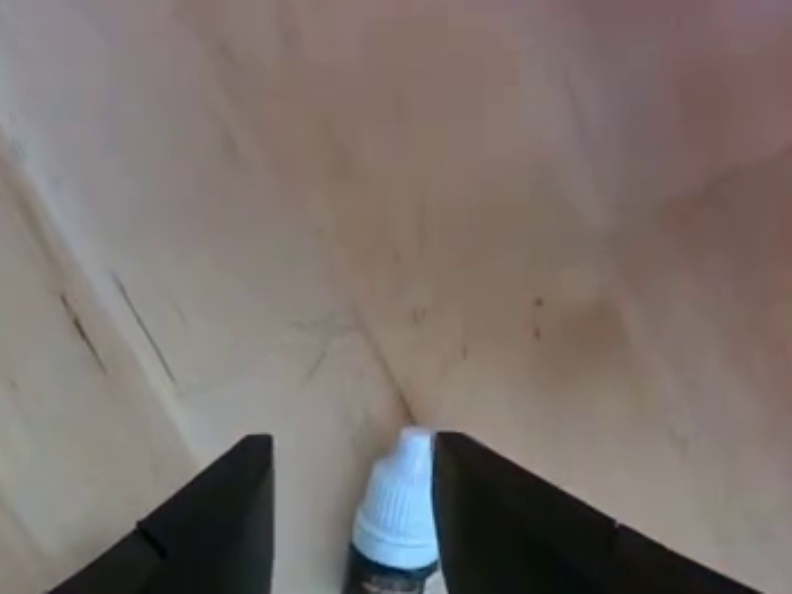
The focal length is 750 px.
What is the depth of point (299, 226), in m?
0.144
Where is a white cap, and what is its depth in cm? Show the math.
Pixel: (397, 540)
Opposite edges: (396, 449), (396, 565)
Apparent size = 565 - 449 = 116 px
Real size ≈ 2.2 cm
Depth = focal length * real size / apparent size = 750 * 2.2 / 116 = 14.2 cm
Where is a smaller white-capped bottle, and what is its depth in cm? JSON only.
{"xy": [390, 586], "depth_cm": 14.4}
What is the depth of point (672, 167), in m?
0.134
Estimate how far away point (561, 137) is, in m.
0.134
